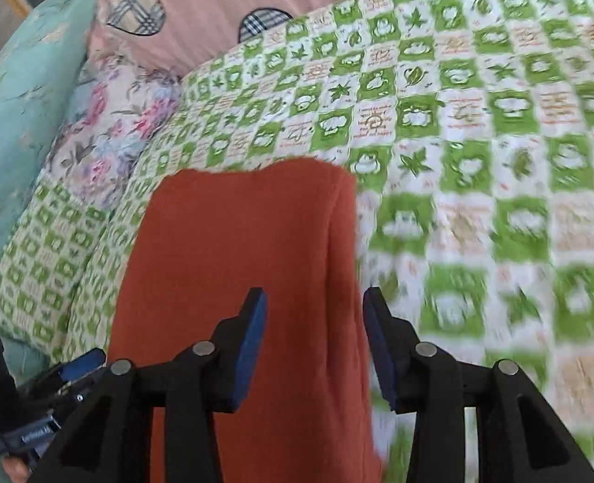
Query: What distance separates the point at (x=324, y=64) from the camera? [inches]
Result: Approximately 11.2 in.
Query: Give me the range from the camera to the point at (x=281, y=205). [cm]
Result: Approximately 18.5 cm.
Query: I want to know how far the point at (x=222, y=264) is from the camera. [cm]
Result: Approximately 19.1 cm.
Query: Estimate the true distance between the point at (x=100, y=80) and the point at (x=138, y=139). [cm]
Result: Approximately 19.8 cm.
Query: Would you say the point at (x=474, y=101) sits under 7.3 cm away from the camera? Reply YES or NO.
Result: NO.
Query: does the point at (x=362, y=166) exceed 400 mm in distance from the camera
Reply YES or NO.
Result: NO.
